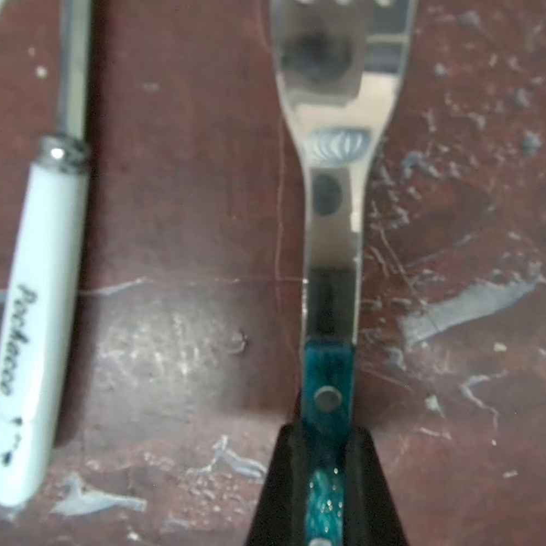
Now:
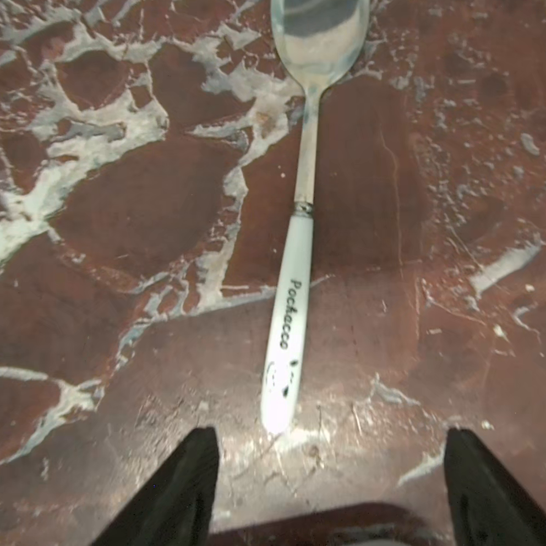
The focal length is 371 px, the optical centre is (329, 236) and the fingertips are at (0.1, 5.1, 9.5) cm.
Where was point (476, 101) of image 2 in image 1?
out of view
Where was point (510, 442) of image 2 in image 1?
[418, 540]
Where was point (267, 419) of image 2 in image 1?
out of view
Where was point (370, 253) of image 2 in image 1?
[222, 252]
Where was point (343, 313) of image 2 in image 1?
[167, 343]
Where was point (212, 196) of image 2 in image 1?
out of view
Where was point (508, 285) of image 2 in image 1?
[465, 339]
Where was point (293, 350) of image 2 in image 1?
[22, 400]
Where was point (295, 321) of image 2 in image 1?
[26, 354]
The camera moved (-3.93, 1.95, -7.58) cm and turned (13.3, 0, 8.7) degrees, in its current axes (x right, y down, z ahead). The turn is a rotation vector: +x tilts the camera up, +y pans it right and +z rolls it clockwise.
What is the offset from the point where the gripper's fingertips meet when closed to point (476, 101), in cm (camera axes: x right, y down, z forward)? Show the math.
In image 1: out of view, so can't triangulate
Depth: about 15.5 cm
Right of the camera: about 6.1 cm
Down from the camera: about -5.3 cm
From the fingertips = (right, down, depth) - fingertips = (6.1, -5.3, 15.5) - (0.1, 5.1, 9.5) = (6.0, -10.4, 6.0) cm
Would closing now pinch that exact spot? no
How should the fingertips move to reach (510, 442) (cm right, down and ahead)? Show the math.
In image 1: (418, 540)
Lens distortion: small
With the camera's turn undone = (418, 540) rotated by (-13.3, 0, -8.7) degrees = (506, 697)
Disparity in y = 697 - 442 = 255 px
Pixels from centre = 697 - 236 = 461 px
Depth = (focal length * move down - pixels from centre * move ahead) / disparity = (371 * 1.95 - 461 * (-7.58)) / 255 = (723.45 - (-3494.38)) / 255 = 4217.83 / 255 = 16.5 cm
Right of the camera: about 8.1 cm
Down from the camera: about 8.5 cm
From the fingertips = (right, down, depth) - fingertips = (8.1, 8.5, 16.5) - (0.1, 5.1, 9.5) = (8.0, 3.4, 7.0) cm
Would closing now pinch that exact spot? no
